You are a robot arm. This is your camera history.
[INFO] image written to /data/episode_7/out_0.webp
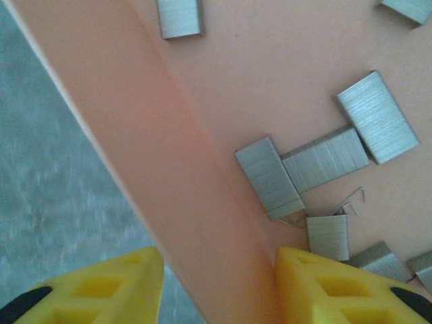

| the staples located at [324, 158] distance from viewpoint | 0.081 m |
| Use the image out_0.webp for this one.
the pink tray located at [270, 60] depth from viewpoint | 0.081 m |
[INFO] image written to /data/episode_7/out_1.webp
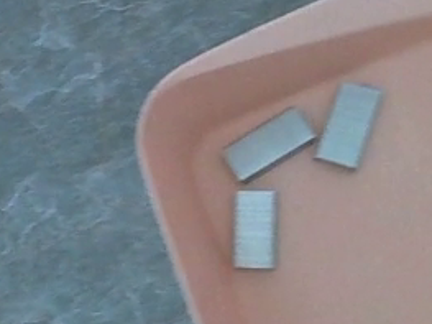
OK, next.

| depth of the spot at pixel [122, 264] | 0.209 m |
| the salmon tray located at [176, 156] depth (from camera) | 0.198 m |
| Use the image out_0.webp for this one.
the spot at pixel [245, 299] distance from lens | 0.072 m |
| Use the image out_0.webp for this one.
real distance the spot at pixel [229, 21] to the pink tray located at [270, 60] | 0.017 m |
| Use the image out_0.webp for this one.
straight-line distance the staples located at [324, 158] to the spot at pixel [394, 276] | 0.048 m |
